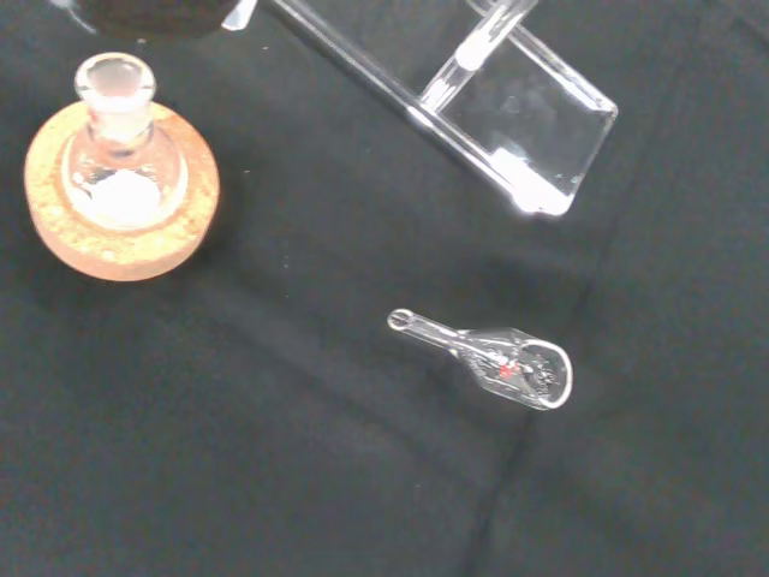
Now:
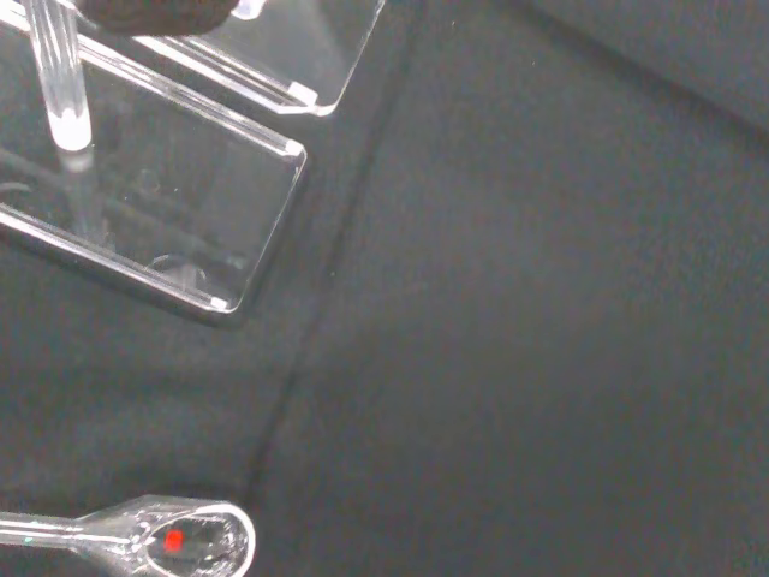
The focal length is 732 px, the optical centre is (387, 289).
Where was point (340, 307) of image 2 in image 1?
[627, 232]
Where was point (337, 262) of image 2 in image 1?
[627, 199]
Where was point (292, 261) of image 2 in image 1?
[597, 189]
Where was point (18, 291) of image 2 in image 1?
[422, 161]
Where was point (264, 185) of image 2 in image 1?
[583, 129]
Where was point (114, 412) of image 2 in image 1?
[476, 266]
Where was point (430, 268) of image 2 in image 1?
[690, 221]
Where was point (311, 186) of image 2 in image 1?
[614, 138]
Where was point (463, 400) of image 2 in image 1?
[706, 327]
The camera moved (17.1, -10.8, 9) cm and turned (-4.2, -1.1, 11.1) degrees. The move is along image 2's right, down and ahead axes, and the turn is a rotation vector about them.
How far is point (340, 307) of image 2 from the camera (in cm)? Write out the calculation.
Same point in image 1: (627, 232)
Lens distortion: small
With the camera's turn undone = (627, 232) rotated by (4.2, 1.1, -11.1) degrees = (624, 130)
Disparity in x = 624 − 340 = 284 px
Pixels from centre = 624 − 387 = 237 px
Depth = (focal length × move right − pixels from centre × move ahead) / disparity = (732 × 17.1 − 237 × 9) / 284 = (12517.2 − 2133) / 284 = 10384.2 / 284 = 36.6 cm
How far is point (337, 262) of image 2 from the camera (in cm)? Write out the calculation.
Same point in image 1: (627, 199)
Lens distortion: small
With the camera's turn undone = (627, 199) rotated by (4.2, 1.1, -11.1) degrees = (619, 96)
Disparity in x = 619 − 337 = 282 px
Pixels from centre = 619 − 387 = 232 px
Depth = (focal length × move right − pixels from centre × move ahead) / disparity = (732 × 17.1 − 232 × 9) / 282 = (12517.2 − 2088) / 282 = 10429.2 / 282 = 37.0 cm
